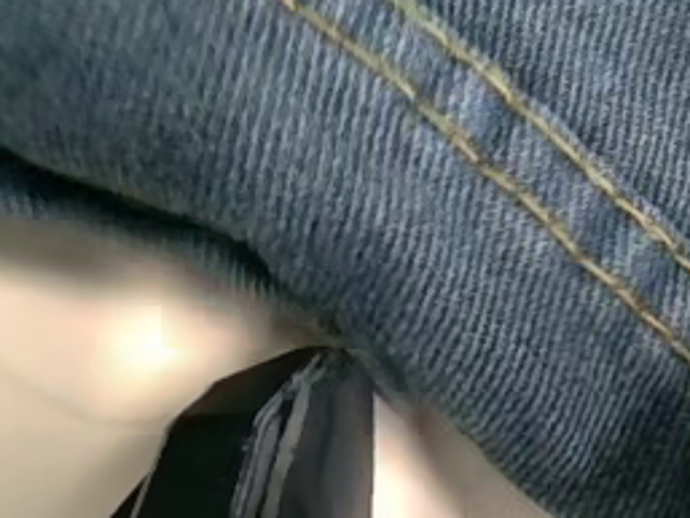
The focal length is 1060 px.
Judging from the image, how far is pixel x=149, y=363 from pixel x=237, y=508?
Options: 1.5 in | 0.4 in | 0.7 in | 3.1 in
1.5 in

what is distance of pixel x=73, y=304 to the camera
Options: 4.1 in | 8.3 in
4.1 in

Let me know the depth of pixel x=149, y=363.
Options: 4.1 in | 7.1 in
4.1 in

